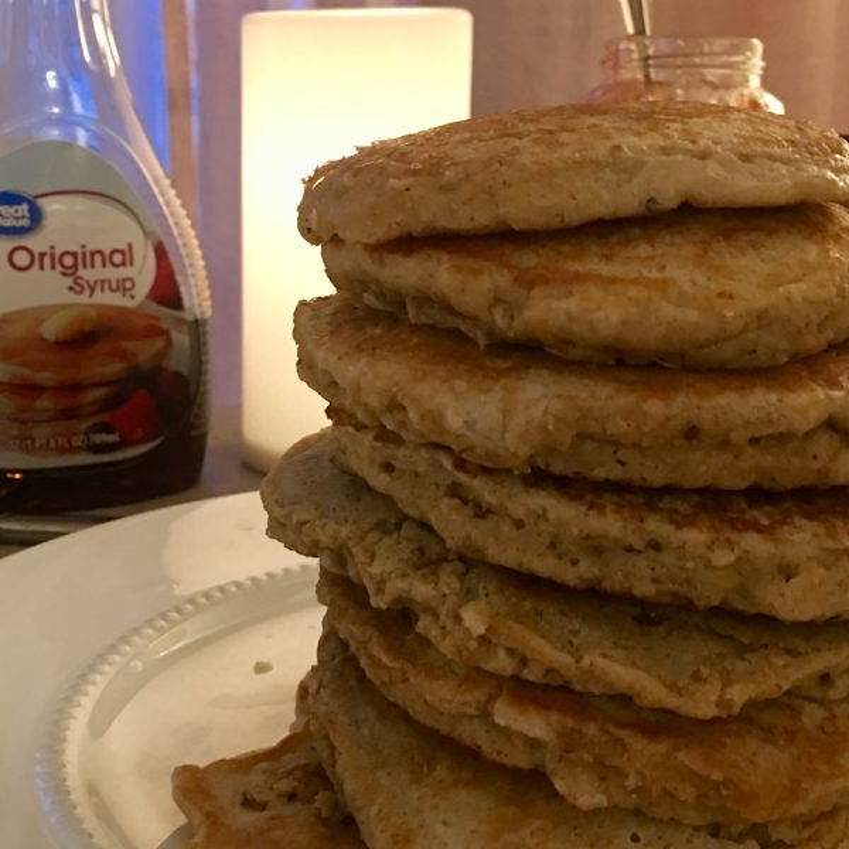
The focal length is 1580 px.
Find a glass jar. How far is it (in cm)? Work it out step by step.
Pixel: (685, 71)
Endpoints: (602, 67), (761, 75)
Span in the image = sqrt((761 - 602)^2 + (75 - 67)^2) = 159 px
Actual span: about 5.9 cm
Depth = focal length * actual span / span in the image = 1580 * 5.9 / 159 = 58.6 cm
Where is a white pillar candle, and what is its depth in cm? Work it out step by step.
Pixel: (306, 132)
Endpoints: (246, 459), (370, 9)
Span in the image = sqrt((370 - 246)^2 + (459 - 9)^2) = 467 px
Actual span: about 16.4 cm
Depth = focal length * actual span / span in the image = 1580 * 16.4 / 467 = 55.5 cm
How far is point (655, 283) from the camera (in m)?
0.350
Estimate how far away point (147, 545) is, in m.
0.503
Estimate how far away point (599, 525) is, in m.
0.353
